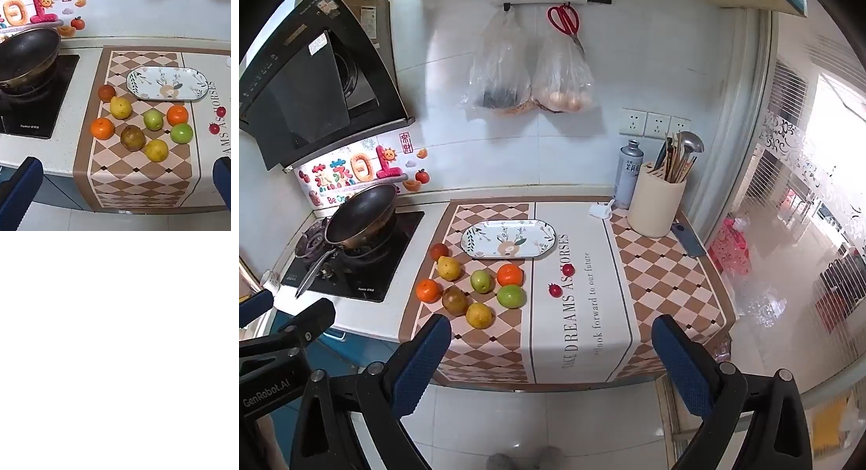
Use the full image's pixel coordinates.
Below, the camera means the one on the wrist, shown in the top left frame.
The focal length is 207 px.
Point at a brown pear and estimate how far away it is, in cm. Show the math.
Location: (133, 137)
Edge pixels: (124, 128), (141, 148)
Size in the image = sqrt((141 - 124)^2 + (148 - 128)^2) = 26 px
Physical size ≈ 6.7 cm
Depth = focal length * physical size / size in the image = 207 * 6.7 / 26 = 53.3 cm
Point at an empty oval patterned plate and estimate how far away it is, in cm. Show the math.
Location: (167, 83)
Edge pixels: (125, 83), (209, 84)
Size in the image = sqrt((209 - 125)^2 + (84 - 83)^2) = 84 px
Physical size ≈ 28.3 cm
Depth = focal length * physical size / size in the image = 207 * 28.3 / 84 = 69.7 cm
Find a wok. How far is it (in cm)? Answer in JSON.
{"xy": [22, 61], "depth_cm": 72.5}
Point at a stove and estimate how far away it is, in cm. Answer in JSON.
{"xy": [4, 104], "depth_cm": 66.2}
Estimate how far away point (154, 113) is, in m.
0.560
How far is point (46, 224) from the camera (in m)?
1.035
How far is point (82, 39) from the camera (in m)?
0.849
